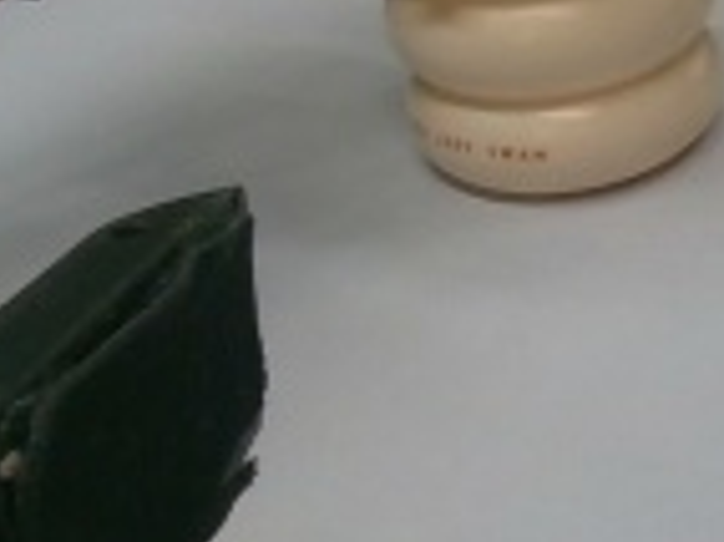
A string stretched from pixel <711, 306> to pixel <210, 129> would measure two hundred twenty-three millimetres.
A string stretched from pixel <98, 321> to pixel <493, 438> would measure one hundred eighty-three millimetres.
A string stretched from pixel <7, 205> to pixel <478, 149> would measure one hundred seventy-eight millimetres.
The estimated depth of pixel <164, 103> from the camera is four hundred fifty-nine millimetres.
The depth of pixel <711, 306> is two hundred seventy-one millimetres.
Of pixel <493, 438> and pixel <210, 129>, the camera is closer to pixel <493, 438>.
